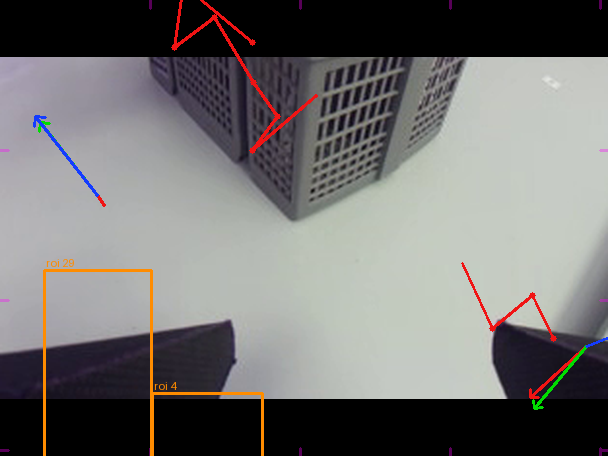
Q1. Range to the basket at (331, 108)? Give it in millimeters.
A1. About 205 millimetres

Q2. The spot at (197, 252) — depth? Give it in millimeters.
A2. About 251 millimetres

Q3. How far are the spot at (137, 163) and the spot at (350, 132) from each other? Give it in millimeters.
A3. About 156 millimetres

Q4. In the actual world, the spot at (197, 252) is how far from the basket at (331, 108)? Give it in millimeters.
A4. About 113 millimetres

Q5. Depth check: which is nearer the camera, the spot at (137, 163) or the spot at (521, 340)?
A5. The spot at (521, 340)

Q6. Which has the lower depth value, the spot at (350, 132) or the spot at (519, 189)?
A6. The spot at (350, 132)

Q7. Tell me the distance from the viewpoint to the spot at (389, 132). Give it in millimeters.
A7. About 245 millimetres

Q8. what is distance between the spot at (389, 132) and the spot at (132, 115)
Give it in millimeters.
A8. About 202 millimetres

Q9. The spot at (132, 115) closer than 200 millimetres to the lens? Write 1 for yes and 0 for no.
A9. 0

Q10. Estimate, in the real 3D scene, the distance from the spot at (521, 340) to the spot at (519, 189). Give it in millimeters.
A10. About 246 millimetres

